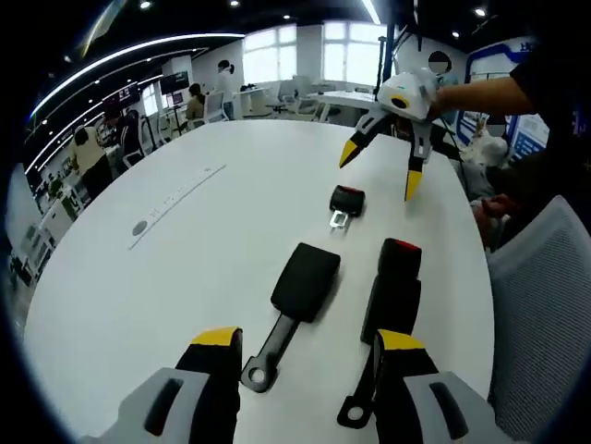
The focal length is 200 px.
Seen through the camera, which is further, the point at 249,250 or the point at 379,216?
the point at 379,216

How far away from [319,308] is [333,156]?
0.359 m

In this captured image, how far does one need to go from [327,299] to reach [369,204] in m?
0.180

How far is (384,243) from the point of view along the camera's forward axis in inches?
8.61

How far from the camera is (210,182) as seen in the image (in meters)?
0.369

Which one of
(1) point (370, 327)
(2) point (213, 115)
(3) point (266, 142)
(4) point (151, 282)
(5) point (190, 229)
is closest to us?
(1) point (370, 327)

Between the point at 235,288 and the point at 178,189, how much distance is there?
0.997ft

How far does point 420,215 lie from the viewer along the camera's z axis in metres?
0.291

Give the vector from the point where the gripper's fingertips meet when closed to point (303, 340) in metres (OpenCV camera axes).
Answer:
(-0.005, 0.041, 0.054)

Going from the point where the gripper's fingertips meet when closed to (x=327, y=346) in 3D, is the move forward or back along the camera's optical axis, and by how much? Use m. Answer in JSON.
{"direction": "forward", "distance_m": 0.050}

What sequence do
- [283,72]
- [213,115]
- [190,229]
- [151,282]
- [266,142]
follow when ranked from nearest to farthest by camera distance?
1. [151,282]
2. [190,229]
3. [266,142]
4. [213,115]
5. [283,72]

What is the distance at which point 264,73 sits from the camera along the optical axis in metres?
3.142

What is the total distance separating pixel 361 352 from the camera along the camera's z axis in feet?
0.520

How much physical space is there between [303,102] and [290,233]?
7.384 ft

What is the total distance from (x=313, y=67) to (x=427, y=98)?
411.8 cm

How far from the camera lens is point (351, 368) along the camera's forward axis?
0.149 metres

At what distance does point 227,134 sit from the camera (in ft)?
2.005

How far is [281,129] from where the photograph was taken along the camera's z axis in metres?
0.603

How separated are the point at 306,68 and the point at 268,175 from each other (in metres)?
4.108

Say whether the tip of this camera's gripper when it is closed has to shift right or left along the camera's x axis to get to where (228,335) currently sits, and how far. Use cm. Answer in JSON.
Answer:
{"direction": "left", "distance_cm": 4.3}

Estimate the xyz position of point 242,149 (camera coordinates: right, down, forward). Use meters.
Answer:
(-0.174, -0.243, 0.484)

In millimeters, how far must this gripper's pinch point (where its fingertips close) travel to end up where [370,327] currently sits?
70

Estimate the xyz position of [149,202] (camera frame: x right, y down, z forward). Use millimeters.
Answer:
(-359, -81, 340)

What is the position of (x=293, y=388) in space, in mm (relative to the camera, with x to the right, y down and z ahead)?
(-11, 135, 137)

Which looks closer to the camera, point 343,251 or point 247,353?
point 247,353

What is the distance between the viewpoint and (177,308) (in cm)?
18.6

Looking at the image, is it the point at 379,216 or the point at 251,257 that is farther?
the point at 379,216
